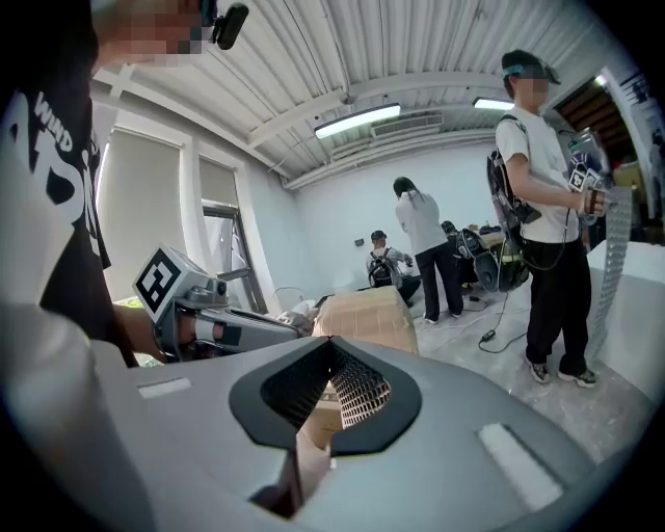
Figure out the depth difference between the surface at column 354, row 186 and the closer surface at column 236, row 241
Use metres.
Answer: The surface at column 354, row 186 sits 0.97m further back.
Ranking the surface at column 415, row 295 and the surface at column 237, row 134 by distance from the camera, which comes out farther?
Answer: Looks like the surface at column 415, row 295.
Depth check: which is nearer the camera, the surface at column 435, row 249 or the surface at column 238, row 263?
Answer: That's the surface at column 435, row 249.
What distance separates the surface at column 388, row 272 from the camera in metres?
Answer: Roughly 1.82m.
